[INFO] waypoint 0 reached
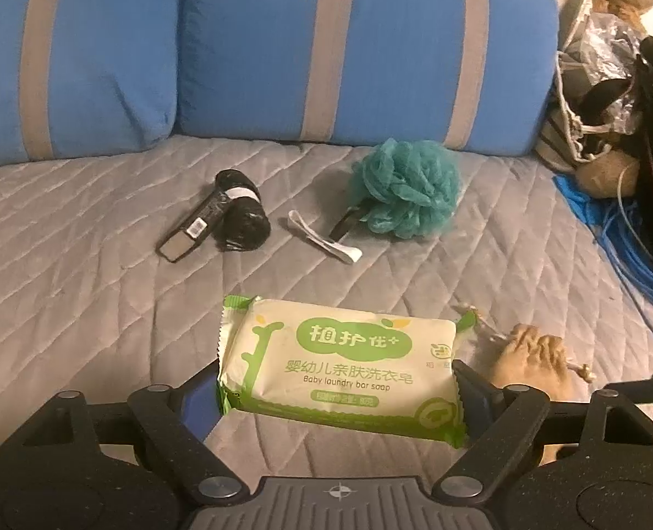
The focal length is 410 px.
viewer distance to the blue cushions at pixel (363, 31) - 0.48 metres
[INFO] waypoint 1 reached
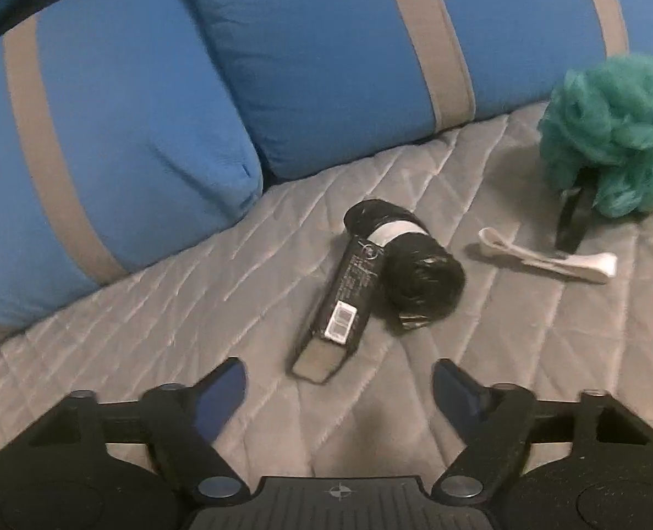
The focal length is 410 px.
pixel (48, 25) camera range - 0.29 metres
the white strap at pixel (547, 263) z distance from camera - 0.22 metres
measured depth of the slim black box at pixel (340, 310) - 0.20 metres
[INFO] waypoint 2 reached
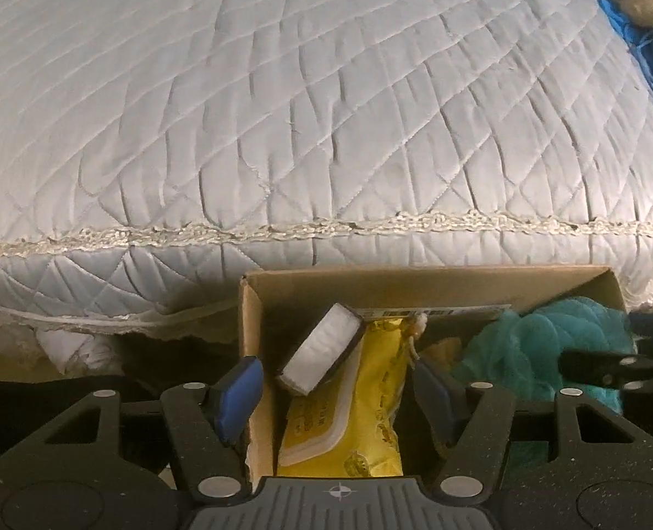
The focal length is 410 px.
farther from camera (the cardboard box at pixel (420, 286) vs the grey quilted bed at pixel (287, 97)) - the grey quilted bed
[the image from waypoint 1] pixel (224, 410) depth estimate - 0.12 metres
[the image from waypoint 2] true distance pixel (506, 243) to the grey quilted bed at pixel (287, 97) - 0.20 metres
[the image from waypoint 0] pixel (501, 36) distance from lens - 0.51 metres
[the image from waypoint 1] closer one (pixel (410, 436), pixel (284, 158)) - pixel (410, 436)
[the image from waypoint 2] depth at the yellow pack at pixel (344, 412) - 0.22 metres
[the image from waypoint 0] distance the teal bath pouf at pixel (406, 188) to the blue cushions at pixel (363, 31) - 0.24 metres
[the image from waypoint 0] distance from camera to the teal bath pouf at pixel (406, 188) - 0.41 metres
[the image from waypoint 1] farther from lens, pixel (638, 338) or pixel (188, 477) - pixel (638, 338)
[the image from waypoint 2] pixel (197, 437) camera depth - 0.08 metres
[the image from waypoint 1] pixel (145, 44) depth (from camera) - 0.32 metres
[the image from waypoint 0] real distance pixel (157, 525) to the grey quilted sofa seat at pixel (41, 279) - 0.38 metres
